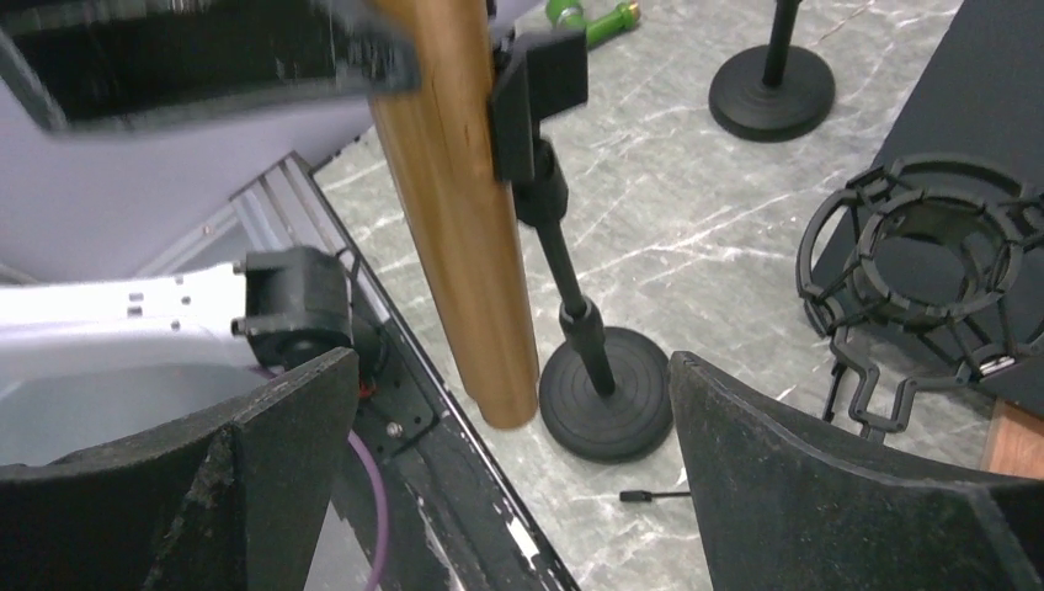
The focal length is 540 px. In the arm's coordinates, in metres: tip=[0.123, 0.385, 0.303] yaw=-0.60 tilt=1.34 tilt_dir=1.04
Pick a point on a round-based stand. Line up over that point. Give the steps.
Round-based stand: pixel (766, 113)
Going straight down, the gripper lands at: (632, 484)
Error right in the image ~ 0.148 m
Error up in the image ~ 0.312 m
Image right, in the arm's axes = (cos(yaw), sin(yaw)) = (cos(-0.60), sin(-0.60)) = (0.825, -0.565)
Image up, in the arm's axes = (-sin(yaw), cos(yaw)) = (0.565, 0.825)
Move = error right * image right + error up * image up = 0.148 * (0.825, -0.565) + 0.312 * (0.565, 0.825) = (0.298, 0.174) m
Target = tip + move = (0.123, 0.385) + (0.298, 0.174) = (0.421, 0.559) m
Distance to move = sqrt(0.298**2 + 0.174**2) = 0.345 m
Lined up before moving (within 0.02 m)? 0.345 >= 0.02, so no
